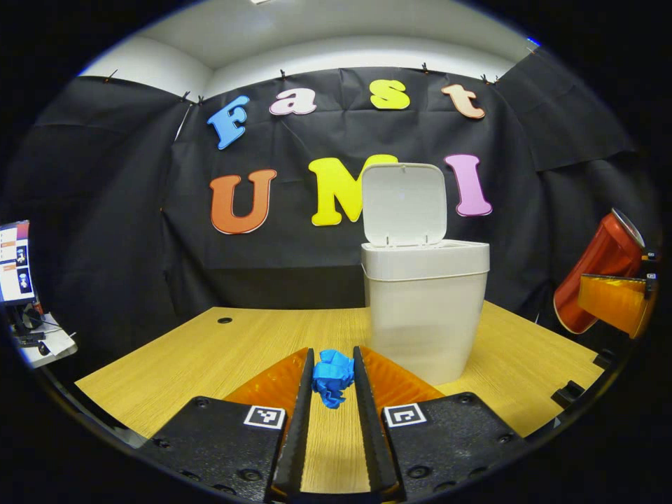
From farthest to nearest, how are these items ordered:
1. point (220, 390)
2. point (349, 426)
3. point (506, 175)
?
point (506, 175) > point (220, 390) > point (349, 426)

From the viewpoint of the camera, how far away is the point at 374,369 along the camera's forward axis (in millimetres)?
109

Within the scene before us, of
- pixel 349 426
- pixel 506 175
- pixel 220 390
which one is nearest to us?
pixel 349 426

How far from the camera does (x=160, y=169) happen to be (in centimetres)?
70.3

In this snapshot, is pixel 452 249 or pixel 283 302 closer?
pixel 452 249

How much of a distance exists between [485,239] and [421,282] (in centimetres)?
65.0

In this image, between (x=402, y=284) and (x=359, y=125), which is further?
(x=359, y=125)

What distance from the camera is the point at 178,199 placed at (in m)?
0.739

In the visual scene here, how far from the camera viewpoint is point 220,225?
2.462ft

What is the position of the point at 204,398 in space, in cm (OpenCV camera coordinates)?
(-5.4, 6.8, 6.1)

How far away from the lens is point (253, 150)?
2.511 feet

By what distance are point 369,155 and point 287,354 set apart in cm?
76.9

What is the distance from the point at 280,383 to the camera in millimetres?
93

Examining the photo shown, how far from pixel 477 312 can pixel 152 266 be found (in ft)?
3.404

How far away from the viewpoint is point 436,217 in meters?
0.409

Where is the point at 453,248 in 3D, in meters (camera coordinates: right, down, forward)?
(0.141, -0.006, 0.244)

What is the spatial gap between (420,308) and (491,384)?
0.241m

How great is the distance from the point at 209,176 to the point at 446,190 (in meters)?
0.914

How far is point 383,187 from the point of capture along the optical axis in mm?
415

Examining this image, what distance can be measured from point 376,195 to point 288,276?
464mm

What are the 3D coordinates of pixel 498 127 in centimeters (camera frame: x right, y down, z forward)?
(70.6, -62.8, 63.3)

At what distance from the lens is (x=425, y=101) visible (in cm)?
71.4

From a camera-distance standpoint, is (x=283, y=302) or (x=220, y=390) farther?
(x=283, y=302)
